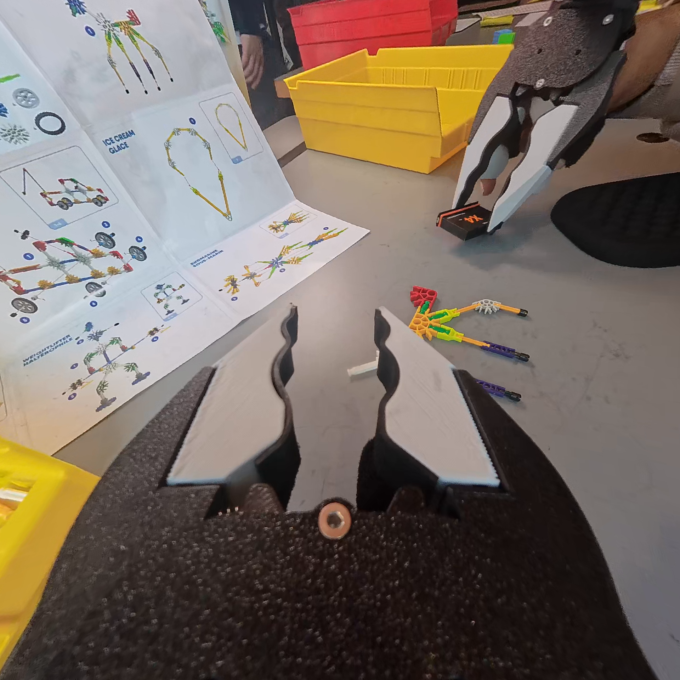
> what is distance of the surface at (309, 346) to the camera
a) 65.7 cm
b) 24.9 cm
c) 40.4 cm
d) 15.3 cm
b) 24.9 cm
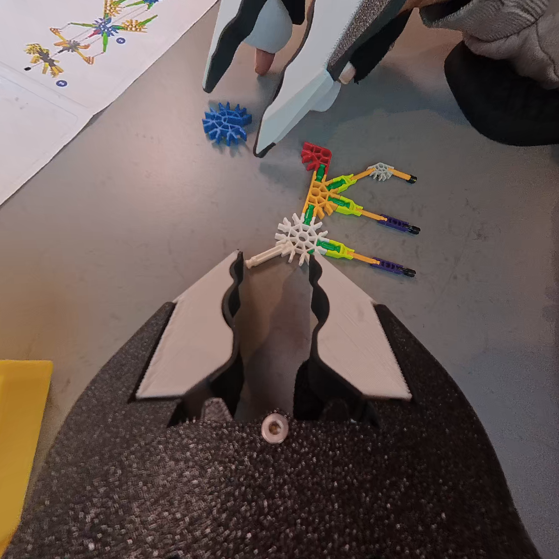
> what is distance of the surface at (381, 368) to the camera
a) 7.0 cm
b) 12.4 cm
a) 7.0 cm
